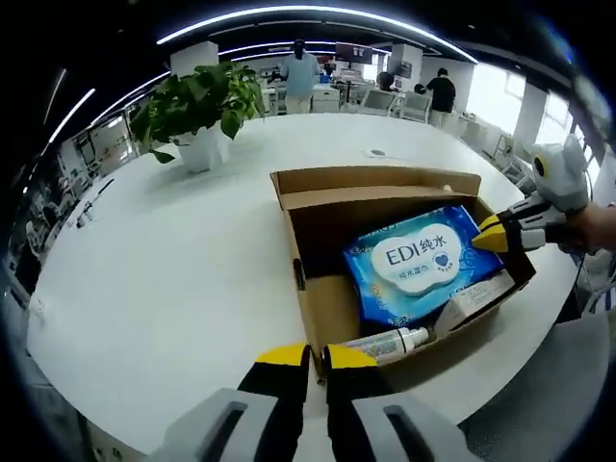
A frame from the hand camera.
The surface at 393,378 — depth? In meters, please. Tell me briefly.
Along the camera's viewing axis, the surface at 393,378 is 0.170 m out.

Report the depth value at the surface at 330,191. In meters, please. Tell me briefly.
In this image, the depth of the surface at 330,191 is roughly 0.321 m.

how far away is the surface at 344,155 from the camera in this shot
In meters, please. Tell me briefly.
The camera is separated from the surface at 344,155 by 0.494 m.

